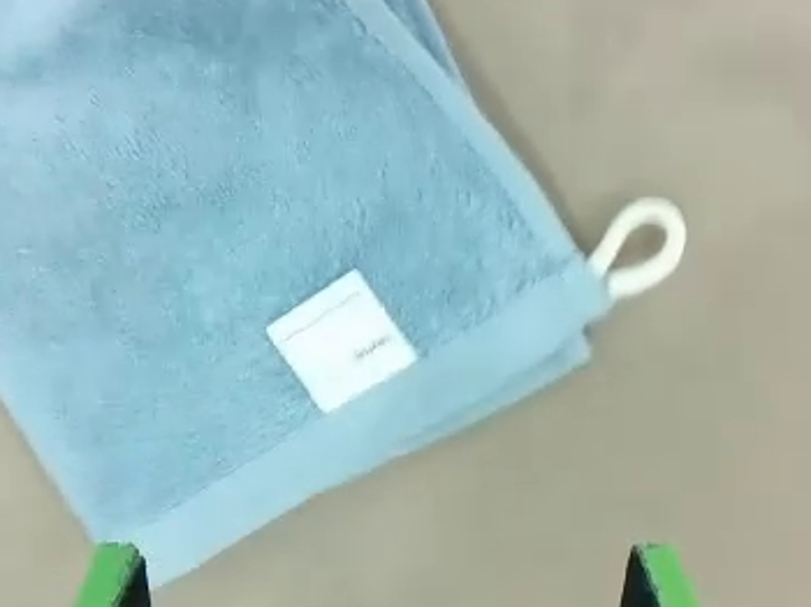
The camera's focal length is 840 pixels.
Report the depth value at the towel at (216, 216). Round it.

Somewhere near 23 cm.

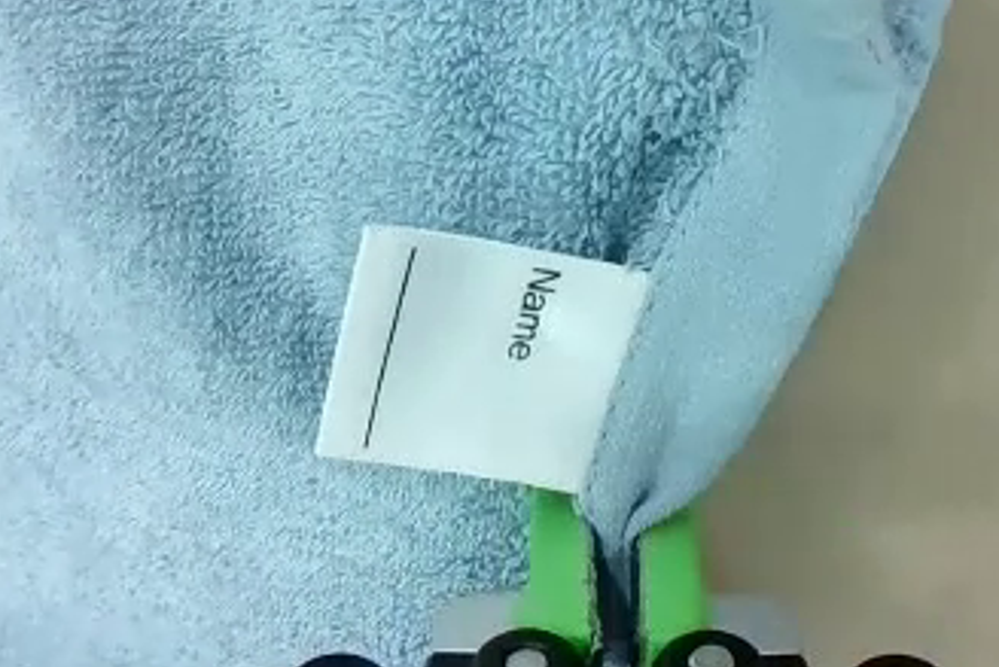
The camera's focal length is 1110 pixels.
Report the depth value at the small white label at (482, 351). Round it.

Somewhere near 14 cm.

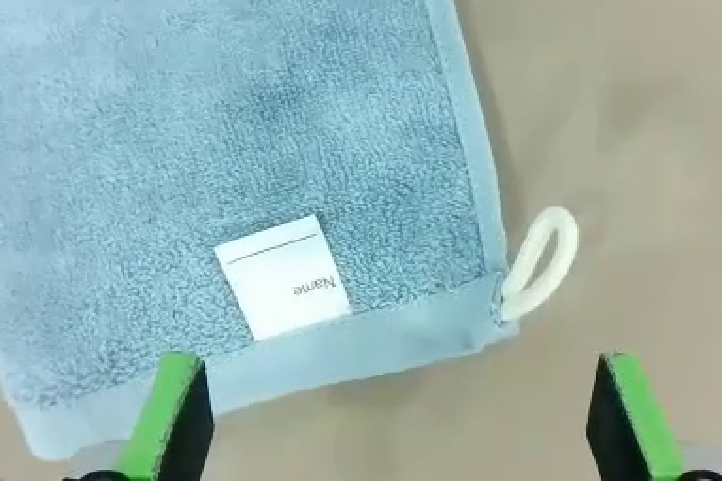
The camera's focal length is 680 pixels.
Report the depth value at the small white label at (283, 278). Round it.

Somewhere near 20 cm.

